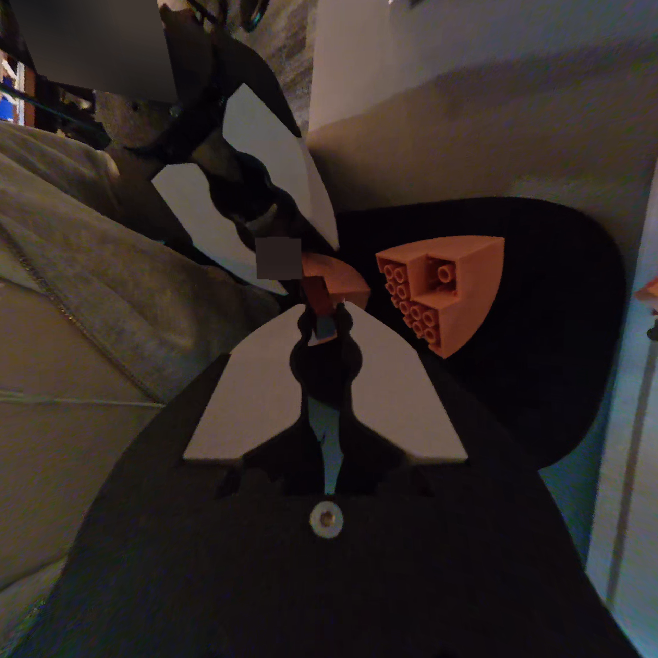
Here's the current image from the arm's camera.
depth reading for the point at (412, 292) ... 4.6 in
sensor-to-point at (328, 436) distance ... 8.0 in
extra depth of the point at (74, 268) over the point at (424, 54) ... 2.0 in
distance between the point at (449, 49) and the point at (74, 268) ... 11.0 in
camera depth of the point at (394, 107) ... 6.5 in
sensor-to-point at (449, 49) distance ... 5.7 in
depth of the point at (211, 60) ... 5.3 in
